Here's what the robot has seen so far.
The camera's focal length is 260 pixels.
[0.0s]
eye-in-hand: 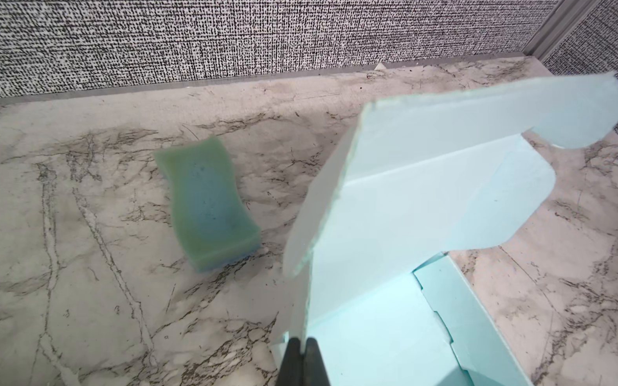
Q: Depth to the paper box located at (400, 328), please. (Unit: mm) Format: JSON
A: {"estimate_mm": 206}
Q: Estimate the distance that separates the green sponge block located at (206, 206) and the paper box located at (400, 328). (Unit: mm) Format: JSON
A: {"estimate_mm": 181}
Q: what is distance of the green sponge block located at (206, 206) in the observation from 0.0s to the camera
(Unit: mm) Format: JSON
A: {"estimate_mm": 216}
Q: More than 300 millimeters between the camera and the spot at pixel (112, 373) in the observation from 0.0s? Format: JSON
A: {"estimate": false}
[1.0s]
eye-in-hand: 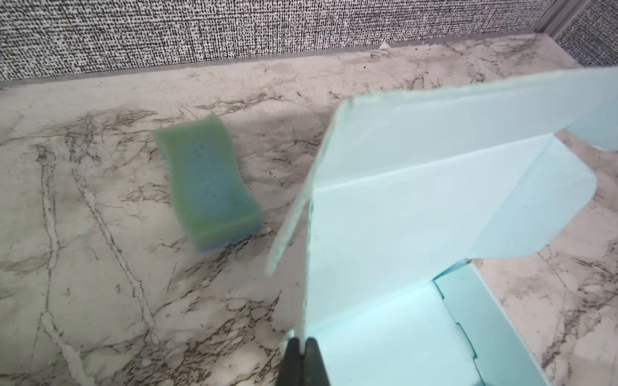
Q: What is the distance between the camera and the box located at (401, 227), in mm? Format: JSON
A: {"estimate_mm": 131}
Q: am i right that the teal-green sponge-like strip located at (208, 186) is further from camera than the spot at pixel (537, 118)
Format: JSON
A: {"estimate": true}
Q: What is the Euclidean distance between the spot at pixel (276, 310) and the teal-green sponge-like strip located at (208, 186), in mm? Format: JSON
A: {"estimate_mm": 108}
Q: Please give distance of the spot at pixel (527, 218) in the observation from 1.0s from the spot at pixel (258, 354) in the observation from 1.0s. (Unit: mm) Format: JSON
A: {"estimate_mm": 194}
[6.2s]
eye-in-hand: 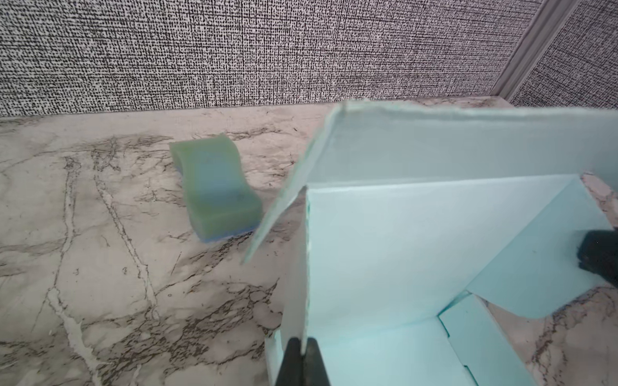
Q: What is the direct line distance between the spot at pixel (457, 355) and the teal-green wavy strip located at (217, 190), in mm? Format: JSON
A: {"estimate_mm": 235}
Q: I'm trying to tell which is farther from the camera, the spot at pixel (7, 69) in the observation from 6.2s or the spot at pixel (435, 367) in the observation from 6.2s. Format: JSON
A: {"estimate": "spot at pixel (7, 69) in the observation from 6.2s"}
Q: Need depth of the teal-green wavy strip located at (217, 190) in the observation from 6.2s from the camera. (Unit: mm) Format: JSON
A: {"estimate_mm": 237}
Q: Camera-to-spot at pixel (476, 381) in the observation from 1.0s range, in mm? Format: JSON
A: {"estimate_mm": 196}
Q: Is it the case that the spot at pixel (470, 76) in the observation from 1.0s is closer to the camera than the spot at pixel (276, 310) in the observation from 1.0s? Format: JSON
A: {"estimate": false}
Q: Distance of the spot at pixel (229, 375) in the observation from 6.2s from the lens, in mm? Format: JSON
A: {"estimate_mm": 170}
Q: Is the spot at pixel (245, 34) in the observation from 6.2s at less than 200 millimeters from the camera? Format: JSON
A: {"estimate": false}
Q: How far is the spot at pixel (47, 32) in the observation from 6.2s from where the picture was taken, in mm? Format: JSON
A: {"estimate_mm": 305}
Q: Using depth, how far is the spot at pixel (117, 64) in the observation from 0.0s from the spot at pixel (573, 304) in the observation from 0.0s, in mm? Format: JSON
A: {"estimate_mm": 561}
